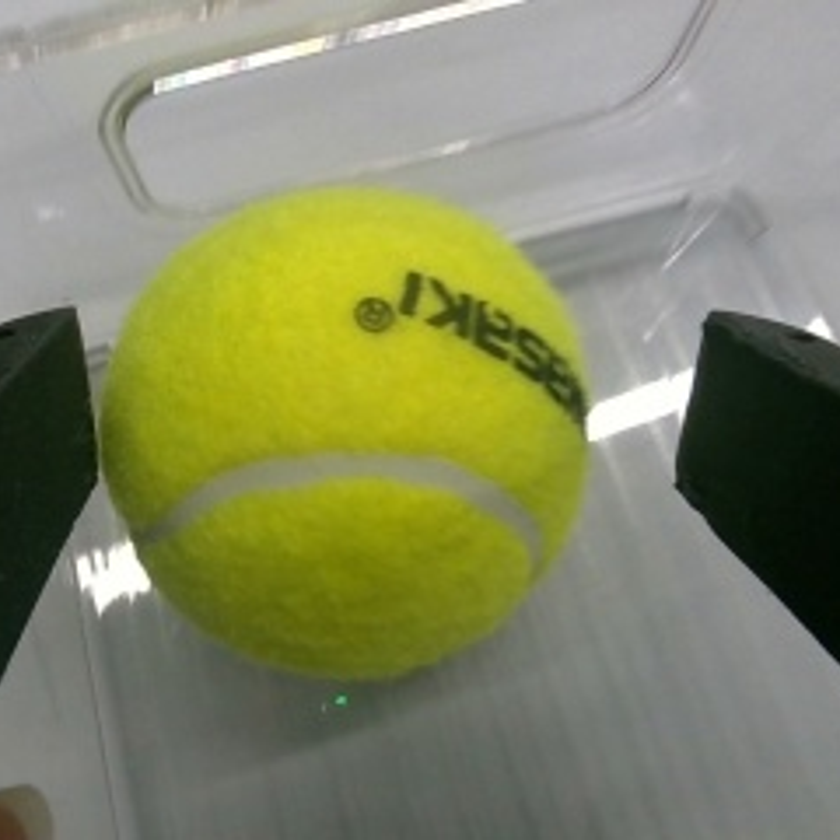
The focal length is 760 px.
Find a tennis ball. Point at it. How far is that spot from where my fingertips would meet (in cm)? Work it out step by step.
Where the fingertips would meet: pixel (372, 387), depth: about 10.8 cm
Tennis ball: pixel (344, 435), depth: about 7.9 cm
Forward = object depth - fingertip depth = 7.9 - 10.8 = -2.9 cm
Right of the fingertips: about -0.4 cm
Down from the fingertips: about 0.6 cm
Total distance = sqrt(forward^2 + right^2 + down^2) = sqrt((-2.9)^2 + (-0.4)^2 + 0.6^2) = 3.0 cm
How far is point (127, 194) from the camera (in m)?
0.173
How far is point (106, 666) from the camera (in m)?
0.139
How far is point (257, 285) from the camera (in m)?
0.082
